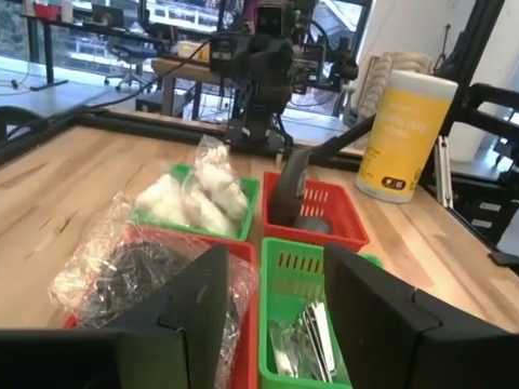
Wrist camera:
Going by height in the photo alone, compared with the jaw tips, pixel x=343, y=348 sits lower.
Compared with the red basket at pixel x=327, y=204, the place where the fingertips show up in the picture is lower.
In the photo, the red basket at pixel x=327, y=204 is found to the right of the gripper.
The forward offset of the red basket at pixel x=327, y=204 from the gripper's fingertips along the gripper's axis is 0.361 meters.
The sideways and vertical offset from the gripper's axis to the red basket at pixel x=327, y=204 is 0.098 meters to the right and 0.121 meters down.
